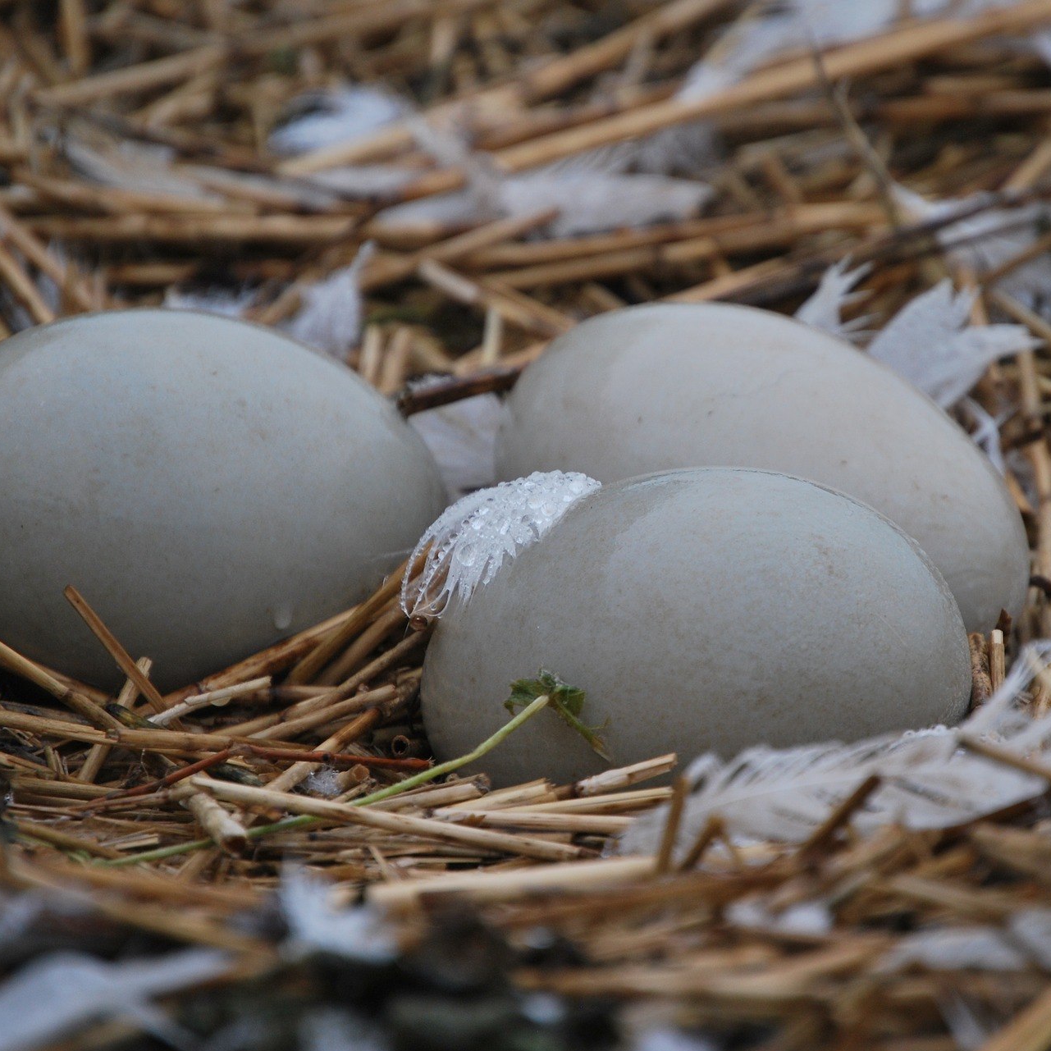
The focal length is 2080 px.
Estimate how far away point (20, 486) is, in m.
0.413
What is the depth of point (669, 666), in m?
0.385
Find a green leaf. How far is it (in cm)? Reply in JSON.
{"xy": [559, 705], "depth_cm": 38.9}
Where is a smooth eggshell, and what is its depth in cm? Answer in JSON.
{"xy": [157, 491], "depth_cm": 41.5}
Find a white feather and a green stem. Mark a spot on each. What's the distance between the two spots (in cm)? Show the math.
White feather: at (897, 763), depth ~ 34.5 cm
Green stem: at (358, 802), depth ~ 38.5 cm
Difference across the image ~ 9.5 cm
Depth difference = 38.5 - 34.5 = 4.0 cm
Straight-line distance = sqrt(difference across the image**2 + depth difference**2) = sqrt(9.5**2 + 4.0**2) = 10.3 cm
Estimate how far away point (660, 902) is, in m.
0.327
